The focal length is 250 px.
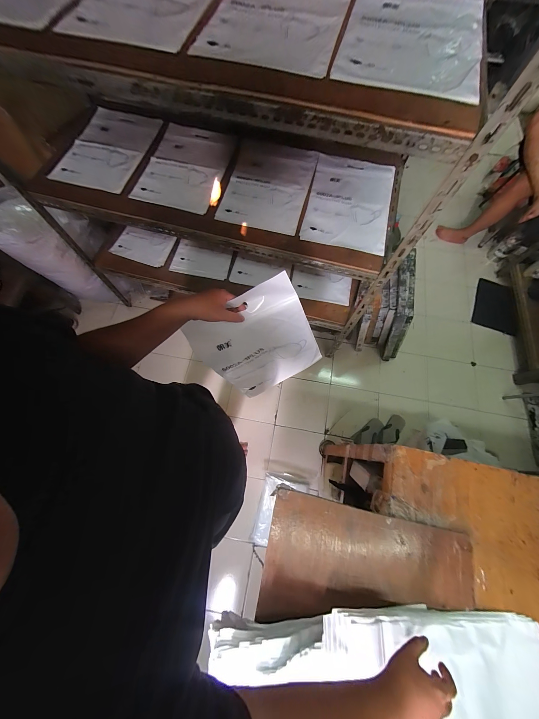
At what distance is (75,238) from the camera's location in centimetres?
132.4

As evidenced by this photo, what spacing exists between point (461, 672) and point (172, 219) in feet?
4.77

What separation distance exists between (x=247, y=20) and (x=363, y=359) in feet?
4.90

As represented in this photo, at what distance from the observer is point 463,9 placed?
62.1cm

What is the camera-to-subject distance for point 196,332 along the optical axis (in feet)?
2.03

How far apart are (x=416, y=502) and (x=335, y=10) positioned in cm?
122.7

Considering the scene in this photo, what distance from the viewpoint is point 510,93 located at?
401mm

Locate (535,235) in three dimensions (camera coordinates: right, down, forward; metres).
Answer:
(1.861, -0.865, 1.744)

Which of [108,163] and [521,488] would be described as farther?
[108,163]

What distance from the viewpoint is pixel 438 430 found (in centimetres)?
133.7

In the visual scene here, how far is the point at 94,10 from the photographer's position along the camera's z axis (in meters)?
0.62

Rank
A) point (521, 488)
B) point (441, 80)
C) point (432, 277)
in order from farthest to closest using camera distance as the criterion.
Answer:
point (432, 277)
point (521, 488)
point (441, 80)

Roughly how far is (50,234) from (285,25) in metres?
1.25

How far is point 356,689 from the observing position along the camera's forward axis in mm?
377

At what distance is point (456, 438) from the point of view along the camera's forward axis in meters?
1.30

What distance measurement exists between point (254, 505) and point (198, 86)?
1.57m

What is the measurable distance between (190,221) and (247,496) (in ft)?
4.37

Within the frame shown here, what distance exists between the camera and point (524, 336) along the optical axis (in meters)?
1.65

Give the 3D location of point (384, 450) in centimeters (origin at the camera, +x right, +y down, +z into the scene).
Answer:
(32.8, 26.0, 71.4)

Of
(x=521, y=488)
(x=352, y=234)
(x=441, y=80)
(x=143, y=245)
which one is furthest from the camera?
(x=143, y=245)

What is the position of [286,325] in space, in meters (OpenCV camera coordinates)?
(0.042, -0.086, 0.623)

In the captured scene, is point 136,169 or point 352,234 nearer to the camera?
point 352,234

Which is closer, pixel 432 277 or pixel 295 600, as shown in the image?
pixel 295 600
